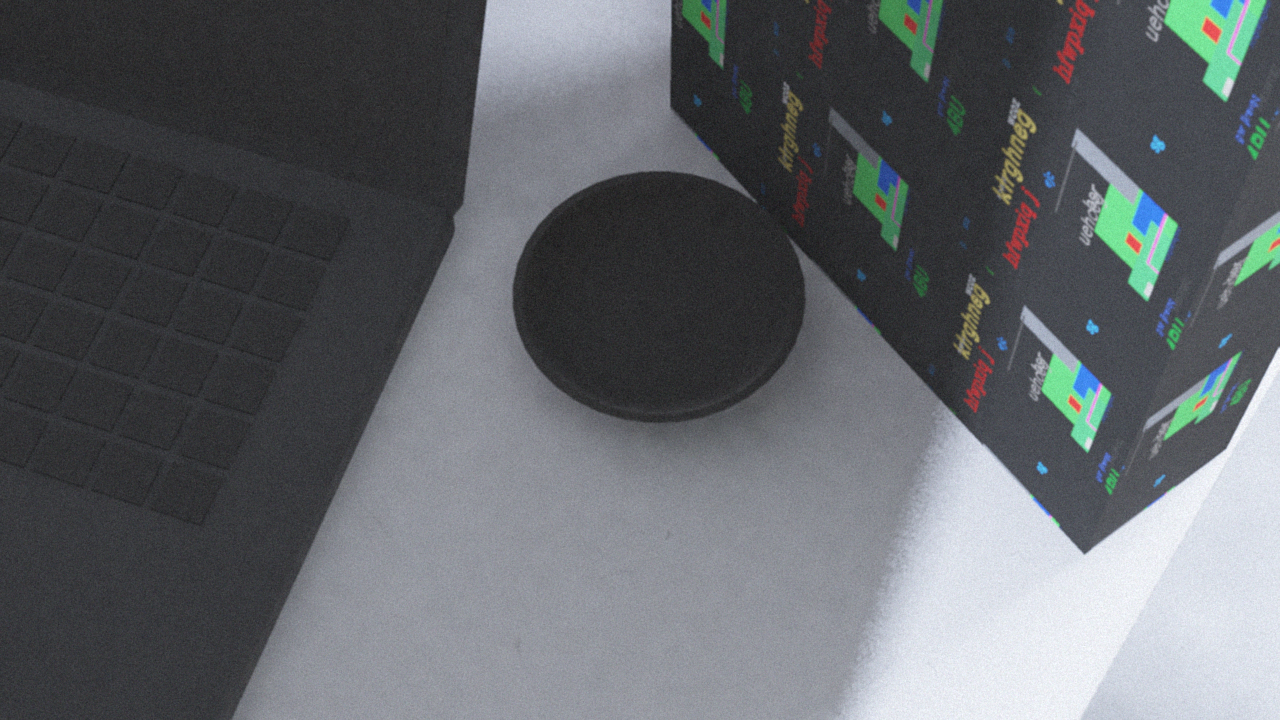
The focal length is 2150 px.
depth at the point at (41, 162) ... 68.4 centimeters
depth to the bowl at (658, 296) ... 66.9 centimeters
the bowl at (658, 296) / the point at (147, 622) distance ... 18.3 centimeters
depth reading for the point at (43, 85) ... 69.7 centimeters
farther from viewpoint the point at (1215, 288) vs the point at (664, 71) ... the point at (664, 71)
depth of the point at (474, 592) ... 62.5 centimeters
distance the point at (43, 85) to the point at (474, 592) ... 22.5 centimeters
